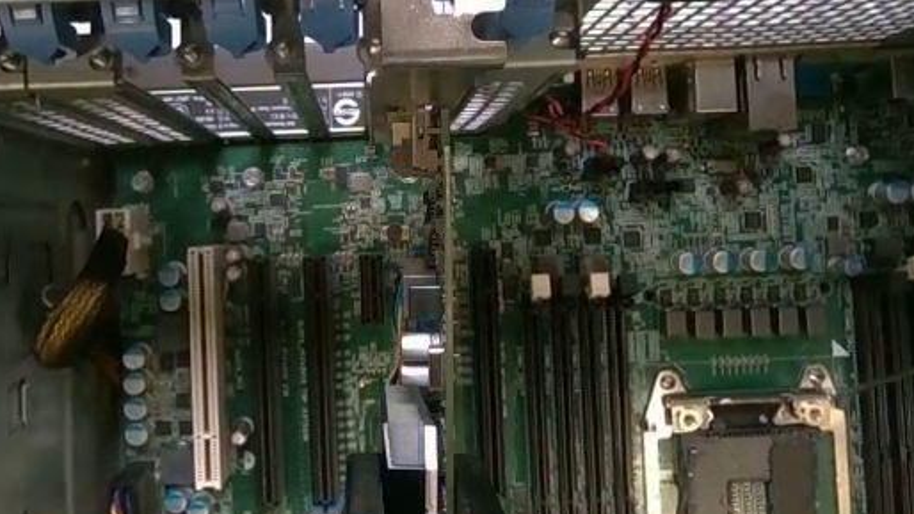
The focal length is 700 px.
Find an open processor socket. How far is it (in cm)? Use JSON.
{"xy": [749, 482], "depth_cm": 25.7}
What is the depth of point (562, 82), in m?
0.24
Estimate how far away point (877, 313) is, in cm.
25.9
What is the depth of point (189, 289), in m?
0.25
